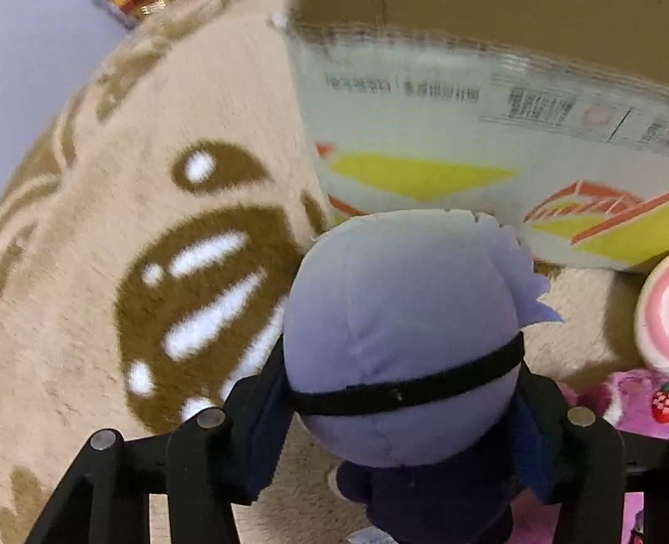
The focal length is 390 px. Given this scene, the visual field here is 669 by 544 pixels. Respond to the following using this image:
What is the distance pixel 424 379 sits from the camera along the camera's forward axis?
74 millimetres

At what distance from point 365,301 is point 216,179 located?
148 mm

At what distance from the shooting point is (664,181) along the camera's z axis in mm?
84

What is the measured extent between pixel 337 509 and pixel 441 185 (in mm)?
130

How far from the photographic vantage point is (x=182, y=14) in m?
0.327

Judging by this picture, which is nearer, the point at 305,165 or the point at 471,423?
the point at 471,423

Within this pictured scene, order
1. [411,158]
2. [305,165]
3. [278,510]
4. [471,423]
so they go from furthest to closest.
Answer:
[305,165]
[278,510]
[411,158]
[471,423]

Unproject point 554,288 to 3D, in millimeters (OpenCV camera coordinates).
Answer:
(97, 9, 153)

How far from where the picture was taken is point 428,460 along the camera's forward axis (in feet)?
0.265

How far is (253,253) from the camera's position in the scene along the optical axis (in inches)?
7.11

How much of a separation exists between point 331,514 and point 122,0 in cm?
114.0

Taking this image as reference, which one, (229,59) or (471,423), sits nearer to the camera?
(471,423)

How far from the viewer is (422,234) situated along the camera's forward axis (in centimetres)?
8.4

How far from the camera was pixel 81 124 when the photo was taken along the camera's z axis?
0.277m

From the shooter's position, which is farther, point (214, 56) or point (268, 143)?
point (214, 56)

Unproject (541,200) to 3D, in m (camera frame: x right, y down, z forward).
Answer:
(0.067, -0.023, 0.112)

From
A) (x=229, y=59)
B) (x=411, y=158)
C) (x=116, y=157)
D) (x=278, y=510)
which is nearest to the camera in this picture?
(x=411, y=158)

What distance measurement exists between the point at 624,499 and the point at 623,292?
13.7 centimetres

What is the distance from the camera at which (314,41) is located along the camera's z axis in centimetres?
7.1

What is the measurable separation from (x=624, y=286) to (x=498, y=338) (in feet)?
0.401

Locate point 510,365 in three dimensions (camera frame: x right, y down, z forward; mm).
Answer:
(38, 21, 78)

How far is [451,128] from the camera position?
0.090 meters

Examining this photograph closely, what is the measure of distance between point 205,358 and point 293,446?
2.18 inches
